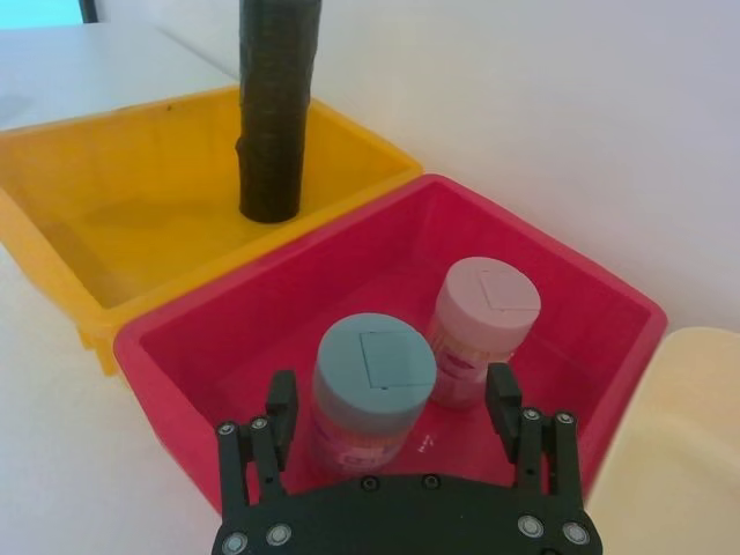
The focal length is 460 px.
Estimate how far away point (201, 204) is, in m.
0.356
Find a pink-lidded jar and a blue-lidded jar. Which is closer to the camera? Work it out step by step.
Pink-lidded jar: at (483, 317), depth ≈ 21.2 cm
Blue-lidded jar: at (372, 387), depth ≈ 17.2 cm
Compare the depths: 17.2 < 21.2
Closer: blue-lidded jar
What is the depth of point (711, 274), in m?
0.290
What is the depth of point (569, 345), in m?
0.294
